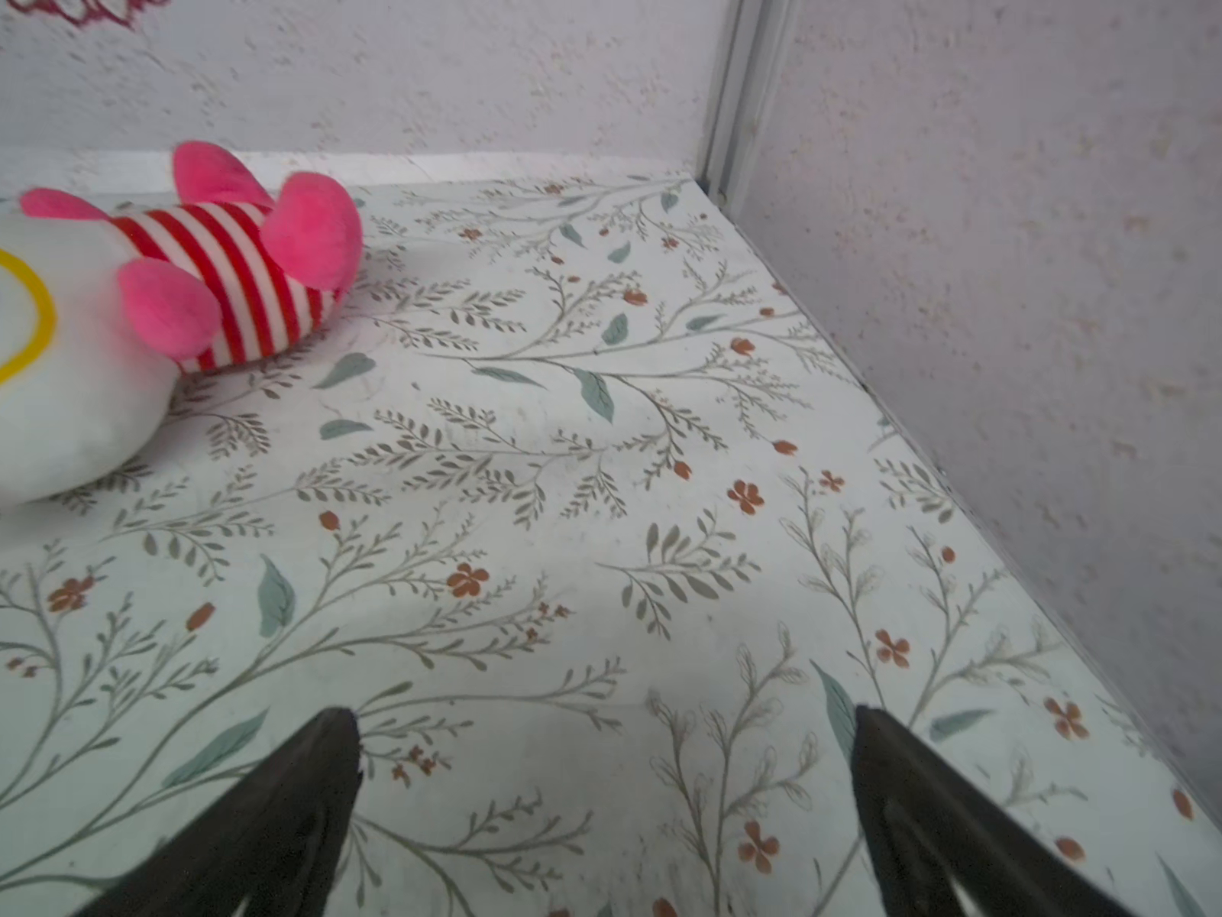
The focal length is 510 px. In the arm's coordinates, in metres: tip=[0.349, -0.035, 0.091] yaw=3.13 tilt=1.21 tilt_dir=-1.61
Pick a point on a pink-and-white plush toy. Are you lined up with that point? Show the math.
Pink-and-white plush toy: pixel (48, 316)
Where the gripper would land if lowered vertically: (586, 821)
Offset right in the picture ≈ -0.184 m
Offset up in the picture ≈ 0.119 m
Picture right, in the arm's axes = (cos(yaw), sin(yaw)) = (cos(3.13), sin(3.13)) = (-1.000, 0.012)
Picture up, in the arm's axes = (-sin(yaw), cos(yaw)) = (-0.012, -1.000)
Move = offset right · picture right + offset up · picture up = -0.184 · (-1.000, 0.012) + 0.119 · (-0.012, -1.000) = (0.183, -0.121) m
Target = tip + move = (0.349, -0.035) + (0.183, -0.121) = (0.532, -0.156) m
Length of the move = √(0.183² + (-0.121)²) = 0.219 m
Lined up (within 0.02 m)? 0.219 ≥ 0.02, so no
